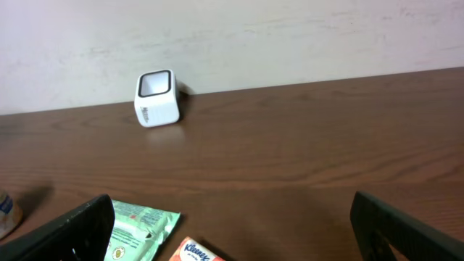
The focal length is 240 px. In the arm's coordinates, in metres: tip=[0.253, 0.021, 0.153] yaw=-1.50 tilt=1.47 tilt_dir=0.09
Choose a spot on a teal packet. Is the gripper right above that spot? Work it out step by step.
Teal packet: pixel (143, 223)
Going straight down, the gripper lands: below the picture
Gap right in the picture ~ -0.119 m
Gap up in the picture ~ 0.106 m
Picture right, in the arm's axes = (cos(yaw), sin(yaw)) = (cos(-1.50), sin(-1.50)) = (0.071, -0.997)
Picture up, in the arm's axes = (-sin(yaw), cos(yaw)) = (0.997, 0.071)
Move = gap right * picture right + gap up * picture up = -0.119 * (0.071, -0.997) + 0.106 * (0.997, 0.071) = (0.097, 0.126) m
New position = tip + move = (0.253, 0.021) + (0.097, 0.126) = (0.350, 0.147) m
Distance to move = sqrt(0.097**2 + 0.126**2) = 0.159 m
Lined up (within 0.02 m)? 0.159 >= 0.02, so no
